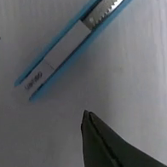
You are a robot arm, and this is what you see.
The stick seen at (105, 9) sits 197 mm from the camera.
In this image, the depth of point (21, 52) is roughly 216 mm.
The distance from the camera to point (92, 96) is 215 mm.
As far as I can tell, point (97, 18) is 198 mm from the camera.
Measured from the camera, point (65, 44) is 202 mm away.
The distance from the camera to point (31, 25) comes out to 212 mm.
